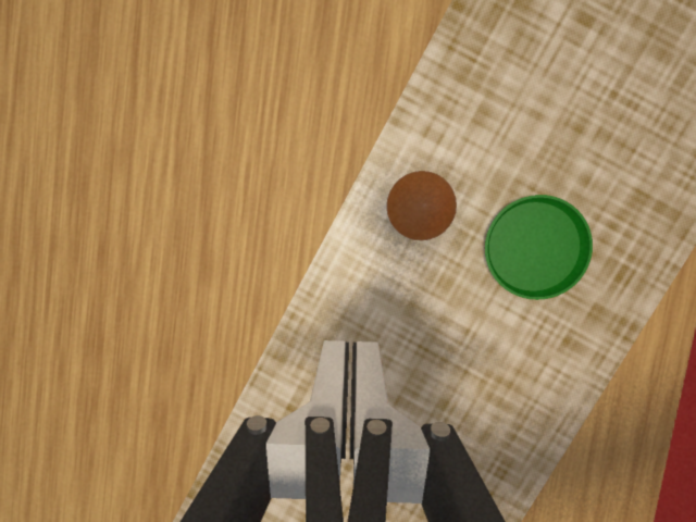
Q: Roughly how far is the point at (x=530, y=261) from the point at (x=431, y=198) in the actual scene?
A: around 9 cm
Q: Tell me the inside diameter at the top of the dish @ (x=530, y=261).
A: around 6 cm
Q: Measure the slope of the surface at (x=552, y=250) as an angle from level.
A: around 0 degrees
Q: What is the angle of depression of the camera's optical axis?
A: around 84 degrees
